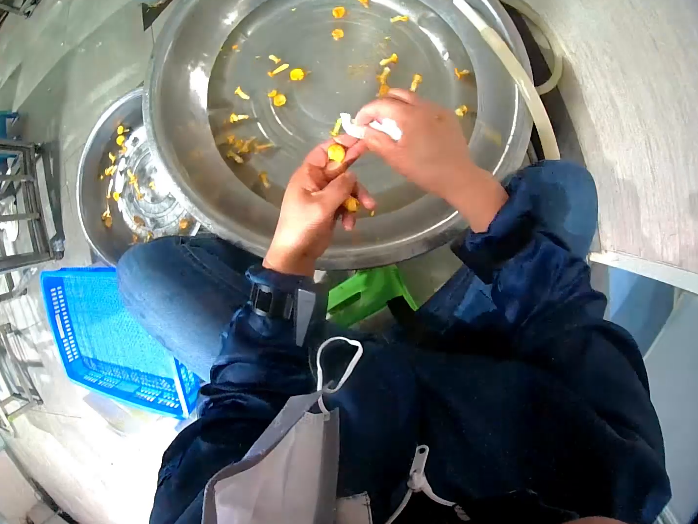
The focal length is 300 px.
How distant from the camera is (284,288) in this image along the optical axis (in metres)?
0.327

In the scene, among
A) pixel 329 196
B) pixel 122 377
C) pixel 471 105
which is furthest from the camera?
pixel 122 377

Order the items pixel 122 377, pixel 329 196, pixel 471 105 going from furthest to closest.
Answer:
pixel 122 377 → pixel 471 105 → pixel 329 196

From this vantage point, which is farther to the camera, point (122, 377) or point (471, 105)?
point (122, 377)

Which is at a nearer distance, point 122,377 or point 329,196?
point 329,196

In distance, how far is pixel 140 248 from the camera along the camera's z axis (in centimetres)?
33.9

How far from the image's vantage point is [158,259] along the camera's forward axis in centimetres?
34.4

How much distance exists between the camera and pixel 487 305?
400mm

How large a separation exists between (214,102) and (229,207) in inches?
10.57

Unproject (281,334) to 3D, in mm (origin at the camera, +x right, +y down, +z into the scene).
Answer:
(-74, 81, 324)

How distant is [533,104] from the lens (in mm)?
413

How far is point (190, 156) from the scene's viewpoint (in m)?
0.525

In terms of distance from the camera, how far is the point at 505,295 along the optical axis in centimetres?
30.9

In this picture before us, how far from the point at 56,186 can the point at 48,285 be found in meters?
0.525

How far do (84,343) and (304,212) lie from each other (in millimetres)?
1014

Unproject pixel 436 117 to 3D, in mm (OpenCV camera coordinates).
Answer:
(84, -134, 252)

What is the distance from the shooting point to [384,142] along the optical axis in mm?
288

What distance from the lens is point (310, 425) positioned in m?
0.180

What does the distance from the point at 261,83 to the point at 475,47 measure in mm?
489

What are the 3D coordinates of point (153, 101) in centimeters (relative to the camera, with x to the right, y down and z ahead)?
(-37.6, -31.2, 43.6)

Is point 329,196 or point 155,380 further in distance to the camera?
point 155,380

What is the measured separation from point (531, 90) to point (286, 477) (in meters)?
0.629

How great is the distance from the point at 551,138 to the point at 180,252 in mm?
630
